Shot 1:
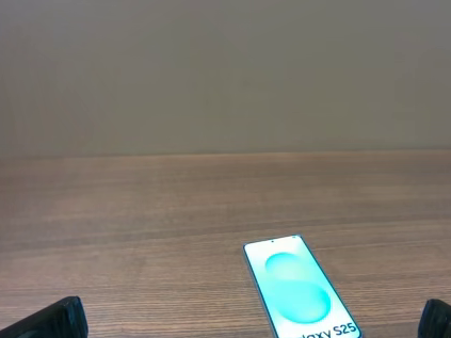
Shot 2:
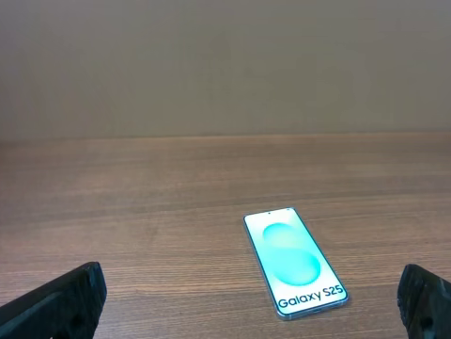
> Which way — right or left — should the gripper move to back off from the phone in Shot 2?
left
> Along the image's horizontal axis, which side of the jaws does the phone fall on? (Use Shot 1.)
right
